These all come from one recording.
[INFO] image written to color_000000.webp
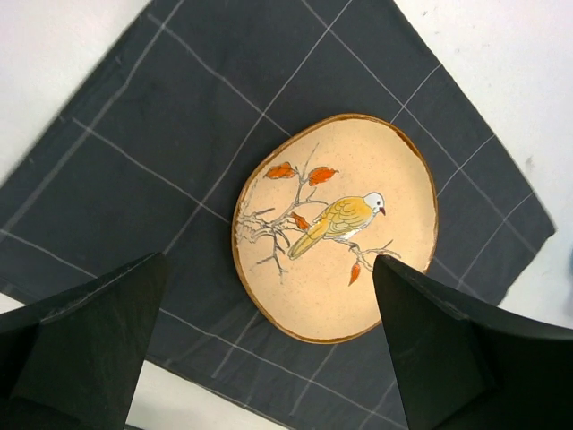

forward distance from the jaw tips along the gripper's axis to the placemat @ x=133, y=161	111 millimeters
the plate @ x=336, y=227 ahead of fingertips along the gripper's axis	114 millimeters
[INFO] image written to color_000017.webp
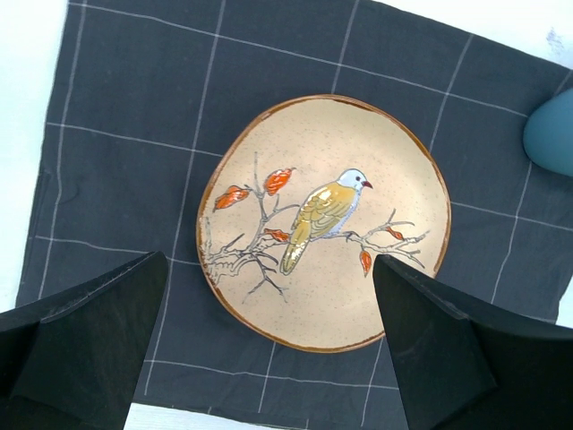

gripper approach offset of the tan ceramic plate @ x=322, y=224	98 millimeters
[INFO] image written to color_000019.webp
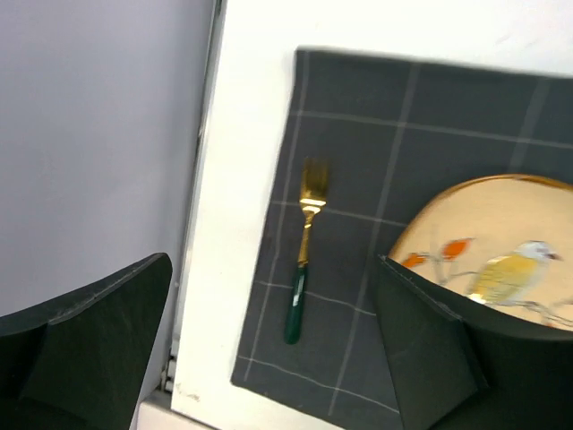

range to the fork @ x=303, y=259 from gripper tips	205 millimeters
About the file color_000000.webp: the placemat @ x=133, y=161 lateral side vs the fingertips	left
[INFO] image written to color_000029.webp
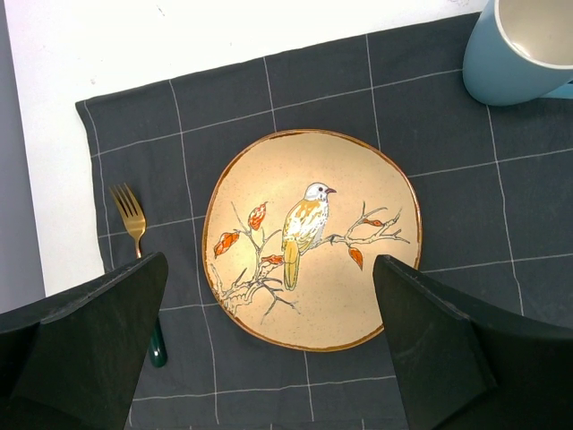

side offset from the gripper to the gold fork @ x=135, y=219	left: 149 millimeters
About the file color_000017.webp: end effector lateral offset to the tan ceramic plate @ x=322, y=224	right: 38 millimeters
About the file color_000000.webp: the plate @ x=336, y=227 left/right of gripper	right
